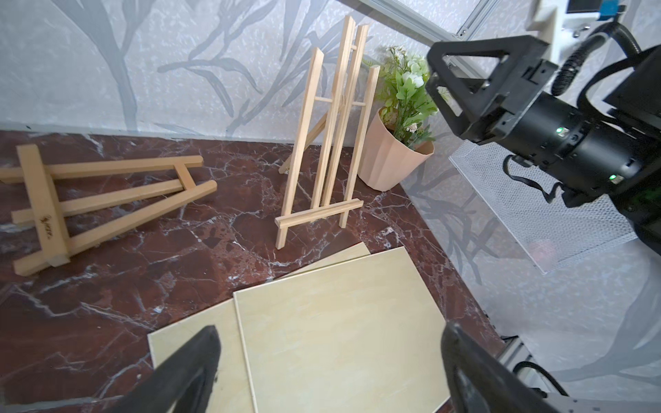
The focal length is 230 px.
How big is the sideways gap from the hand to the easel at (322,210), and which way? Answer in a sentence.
Lining my fingers up with the easel at (322,210) takes a sideways move of 1.4 cm to the left.
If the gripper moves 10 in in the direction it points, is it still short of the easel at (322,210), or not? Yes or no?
Yes
